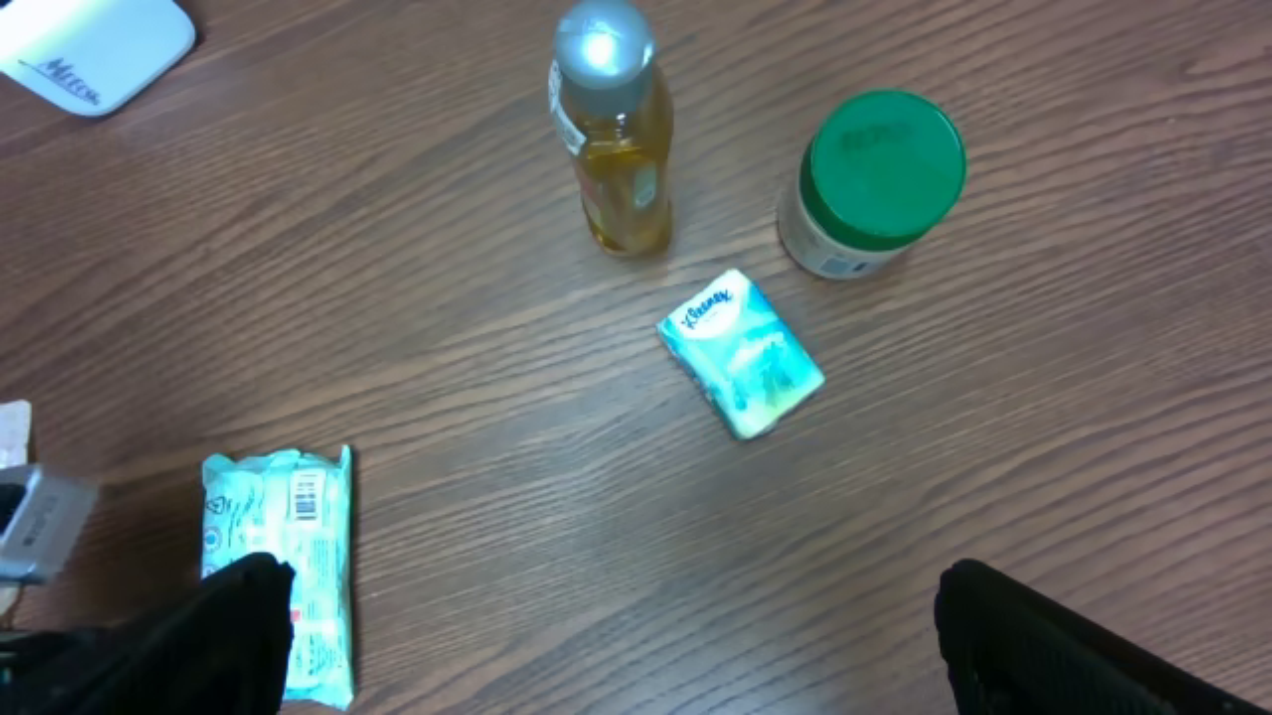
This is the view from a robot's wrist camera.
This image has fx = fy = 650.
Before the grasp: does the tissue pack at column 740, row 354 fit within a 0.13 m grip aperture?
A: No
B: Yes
B
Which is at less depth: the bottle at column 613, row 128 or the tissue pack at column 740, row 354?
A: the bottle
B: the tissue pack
A
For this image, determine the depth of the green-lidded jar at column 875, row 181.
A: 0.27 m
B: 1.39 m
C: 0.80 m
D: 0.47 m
A
